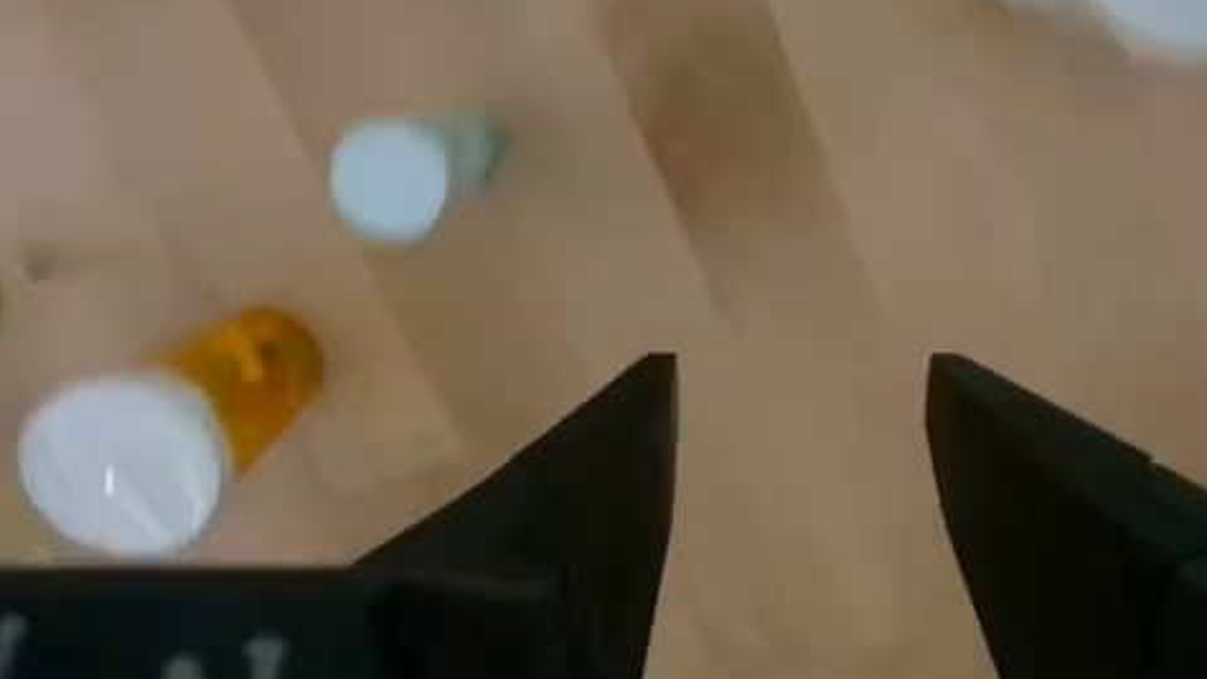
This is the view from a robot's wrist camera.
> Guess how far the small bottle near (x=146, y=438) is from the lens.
about 17.8 centimeters
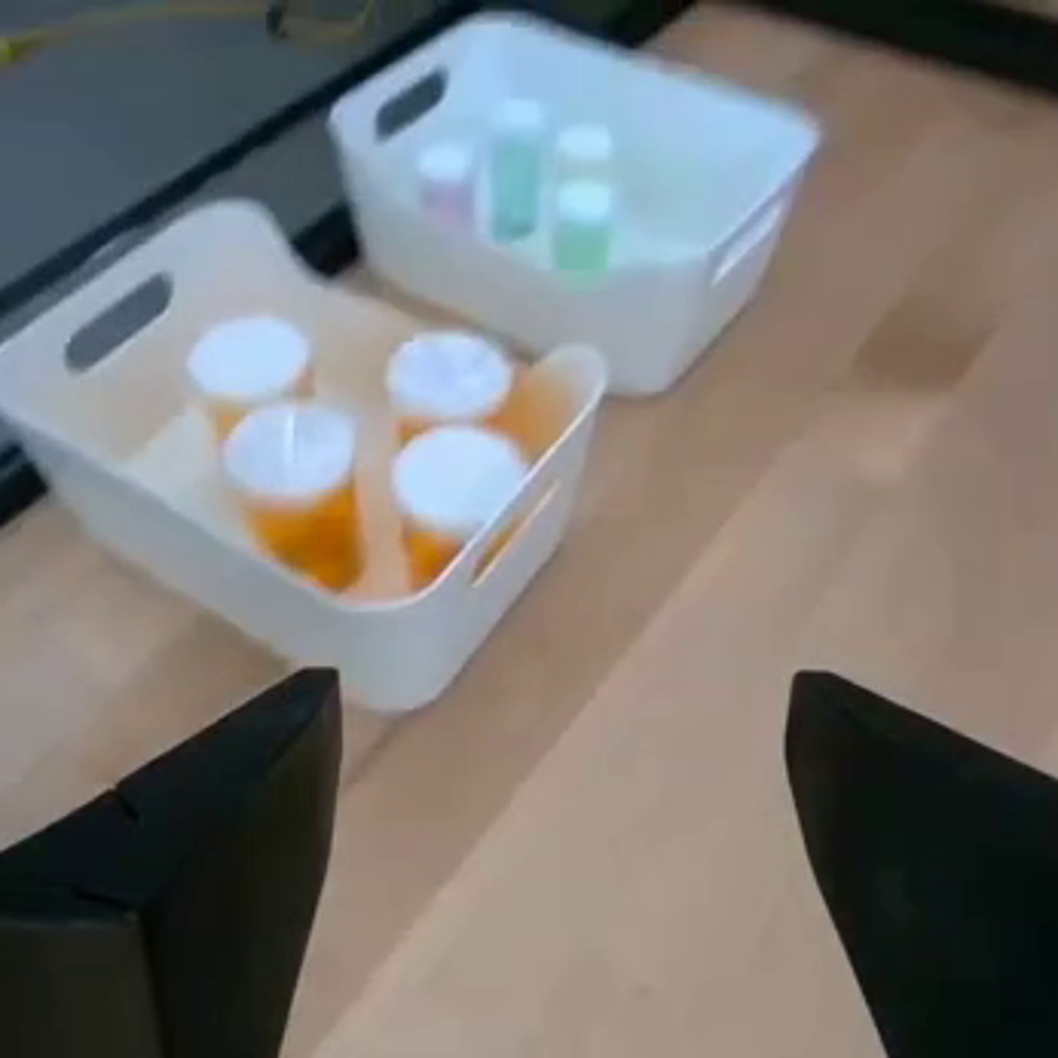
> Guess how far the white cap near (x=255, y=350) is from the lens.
about 37.7 centimeters
